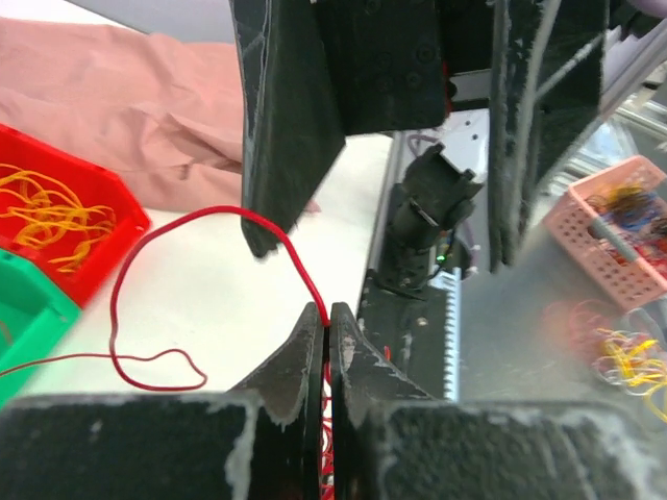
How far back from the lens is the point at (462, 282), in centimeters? The depth is 61.6 centimeters.
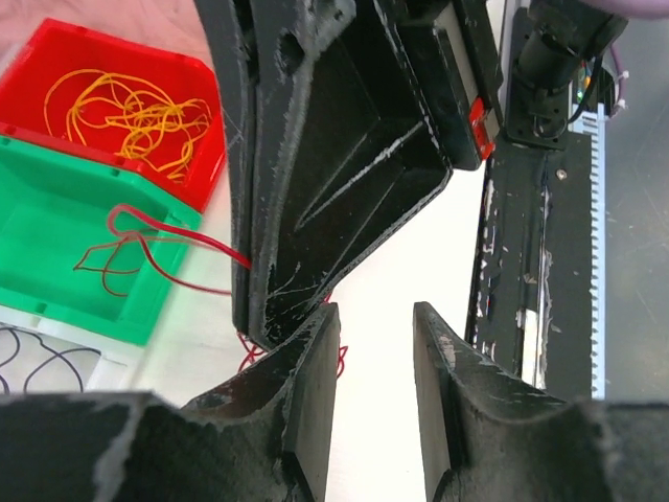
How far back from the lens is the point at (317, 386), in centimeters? The depth is 9.7 centimeters.
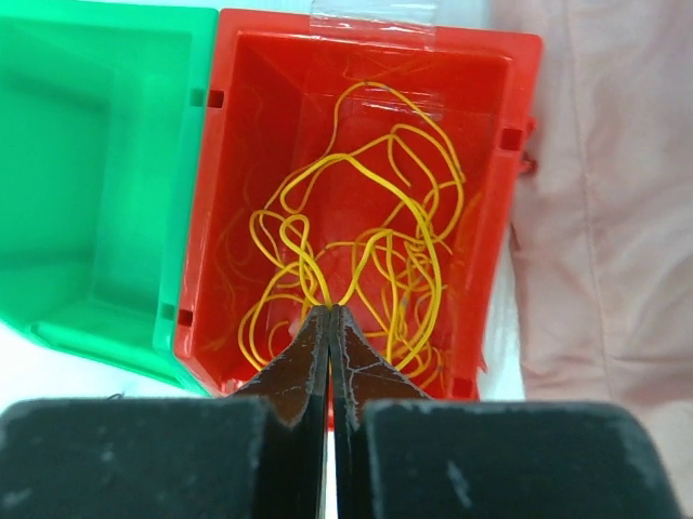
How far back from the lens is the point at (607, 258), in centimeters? The depth is 19.1 centimeters.
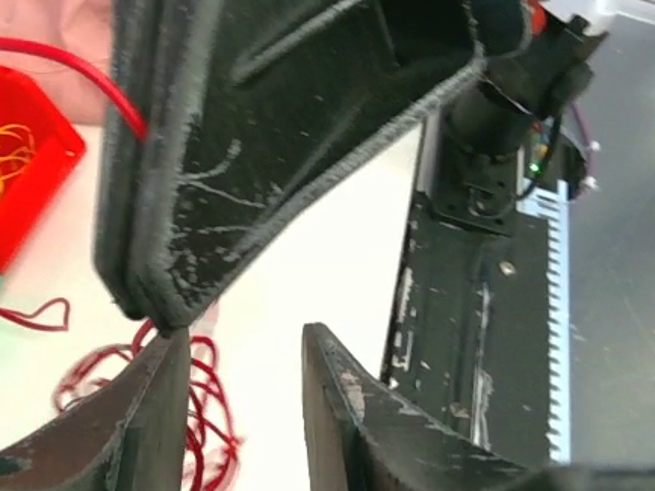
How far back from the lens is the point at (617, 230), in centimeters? The depth is 58.0 centimeters.
